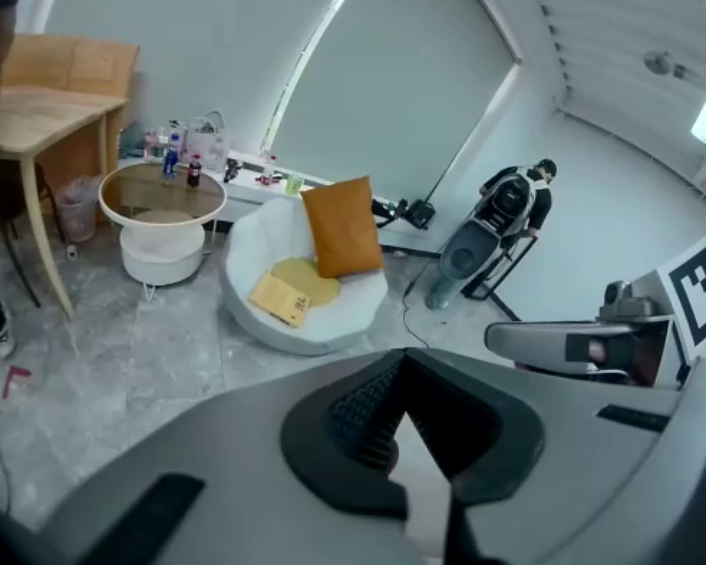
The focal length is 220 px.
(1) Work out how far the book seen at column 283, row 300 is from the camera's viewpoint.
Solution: 0.98 m
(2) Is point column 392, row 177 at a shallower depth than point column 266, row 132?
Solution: no
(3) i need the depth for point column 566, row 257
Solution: 1.83 m
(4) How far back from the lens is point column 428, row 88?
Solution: 1.28 m
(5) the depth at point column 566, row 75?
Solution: 1.05 m
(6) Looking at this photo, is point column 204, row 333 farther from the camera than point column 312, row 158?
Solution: no
